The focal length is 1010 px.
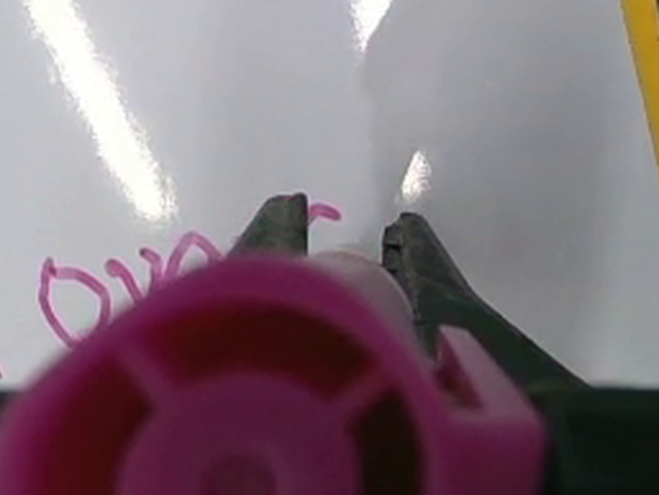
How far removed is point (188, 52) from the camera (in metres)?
0.18

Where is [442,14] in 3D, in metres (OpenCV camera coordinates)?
(0.020, -0.040, 0.170)

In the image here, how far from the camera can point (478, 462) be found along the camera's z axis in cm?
4.2

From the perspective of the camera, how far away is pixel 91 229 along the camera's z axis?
206 millimetres

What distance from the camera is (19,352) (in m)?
0.22

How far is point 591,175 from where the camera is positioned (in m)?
0.18

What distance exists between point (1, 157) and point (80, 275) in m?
0.03

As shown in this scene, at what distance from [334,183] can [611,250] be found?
52 mm

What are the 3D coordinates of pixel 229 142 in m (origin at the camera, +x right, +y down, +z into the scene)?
(-0.019, -0.020, 0.190)

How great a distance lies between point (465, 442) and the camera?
0.04 m

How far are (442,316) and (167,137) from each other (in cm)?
10.4

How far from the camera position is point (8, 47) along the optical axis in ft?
0.63

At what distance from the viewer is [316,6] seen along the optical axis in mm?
174

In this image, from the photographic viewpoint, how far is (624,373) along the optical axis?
19.2 cm

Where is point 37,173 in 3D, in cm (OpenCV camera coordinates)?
(-5.8, -1.5, 20.2)

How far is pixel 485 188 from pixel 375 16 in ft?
0.12
